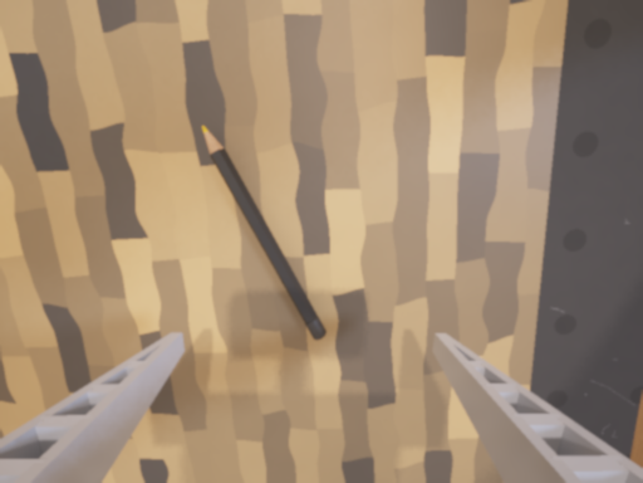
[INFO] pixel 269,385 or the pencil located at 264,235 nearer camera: pencil located at 264,235
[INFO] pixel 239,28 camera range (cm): 13
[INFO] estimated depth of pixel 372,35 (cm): 13
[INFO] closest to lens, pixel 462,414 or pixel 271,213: pixel 271,213
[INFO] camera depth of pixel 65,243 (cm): 15
